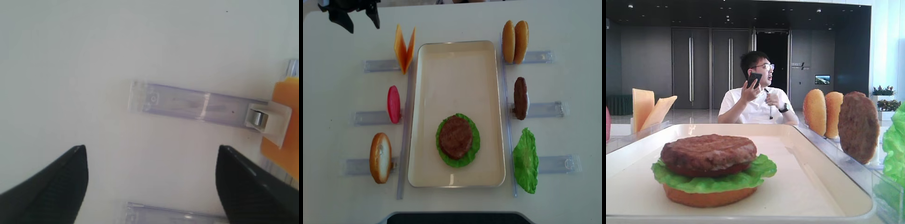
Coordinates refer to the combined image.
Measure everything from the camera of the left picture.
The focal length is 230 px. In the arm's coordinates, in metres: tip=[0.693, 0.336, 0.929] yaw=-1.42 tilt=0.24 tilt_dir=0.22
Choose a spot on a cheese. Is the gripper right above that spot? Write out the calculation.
Cheese: pixel (280, 100)
Spot straight below the gripper: (151, 109)
Gap right in the picture ≈ 0.132 m
Gap up in the picture ≈ 0.013 m
Picture right, in the arm's axes = (cos(yaw), sin(yaw)) = (cos(-1.42), sin(-1.42)) = (0.150, -0.989)
Picture up, in the arm's axes = (-sin(yaw), cos(yaw)) = (0.989, 0.150)
Move = gap right · picture right + gap up · picture up = 0.132 · (0.150, -0.989) + 0.013 · (0.989, 0.150) = (0.033, -0.129) m
Goal = tip + move = (0.693, 0.336) + (0.033, -0.129) = (0.726, 0.207) m
Length of the move = √(0.033² + (-0.129)²) = 0.133 m
Lined up (within 0.02 m)? 0.133 ≥ 0.02, so no
